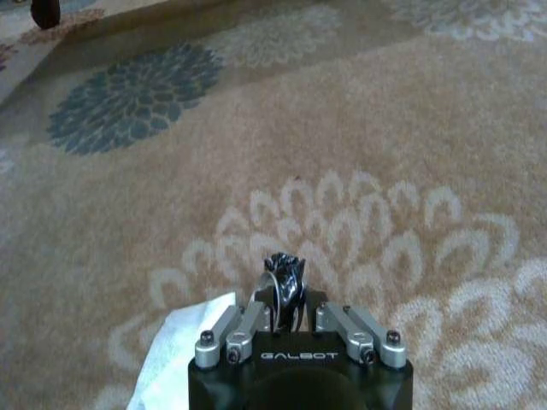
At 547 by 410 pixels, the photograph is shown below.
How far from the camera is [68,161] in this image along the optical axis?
1.517ft

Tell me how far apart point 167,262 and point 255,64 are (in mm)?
375

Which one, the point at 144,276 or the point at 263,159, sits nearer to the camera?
the point at 144,276

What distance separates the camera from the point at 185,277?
0.954 ft

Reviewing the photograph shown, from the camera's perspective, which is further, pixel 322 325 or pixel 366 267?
pixel 366 267

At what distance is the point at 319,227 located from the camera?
301 millimetres

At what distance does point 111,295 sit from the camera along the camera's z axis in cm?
29.3

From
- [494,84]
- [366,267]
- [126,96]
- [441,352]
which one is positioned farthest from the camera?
[126,96]

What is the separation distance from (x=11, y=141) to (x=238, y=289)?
57.2cm

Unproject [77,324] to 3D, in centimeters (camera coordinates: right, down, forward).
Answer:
(-20.6, 8.9, 27.9)

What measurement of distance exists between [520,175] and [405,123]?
5.25 inches

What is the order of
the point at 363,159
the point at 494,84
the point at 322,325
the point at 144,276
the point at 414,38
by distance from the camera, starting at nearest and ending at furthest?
the point at 322,325, the point at 144,276, the point at 363,159, the point at 494,84, the point at 414,38

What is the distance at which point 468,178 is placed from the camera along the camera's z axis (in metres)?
0.306

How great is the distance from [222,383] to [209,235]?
0.727 feet

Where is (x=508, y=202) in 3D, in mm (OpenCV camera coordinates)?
(234, -4, 281)

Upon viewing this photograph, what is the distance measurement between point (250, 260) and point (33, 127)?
0.564m

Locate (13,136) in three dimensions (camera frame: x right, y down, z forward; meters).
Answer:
(-0.531, -0.107, 0.548)

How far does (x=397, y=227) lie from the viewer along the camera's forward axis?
0.934ft

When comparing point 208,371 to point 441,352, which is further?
point 441,352

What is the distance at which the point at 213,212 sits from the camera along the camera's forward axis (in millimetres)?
340

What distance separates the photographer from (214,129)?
446 millimetres

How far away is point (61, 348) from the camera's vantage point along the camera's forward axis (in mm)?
266

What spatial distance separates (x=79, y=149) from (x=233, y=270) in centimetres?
38.4
